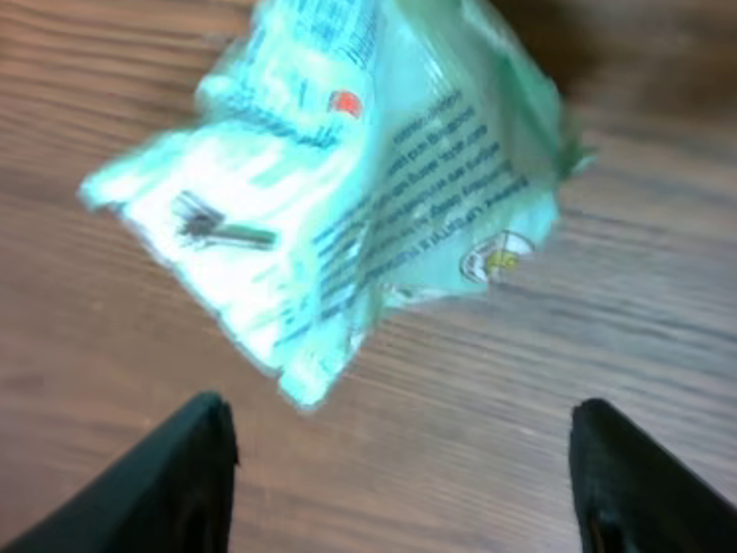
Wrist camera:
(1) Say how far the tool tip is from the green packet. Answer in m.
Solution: The gap is 0.049 m.
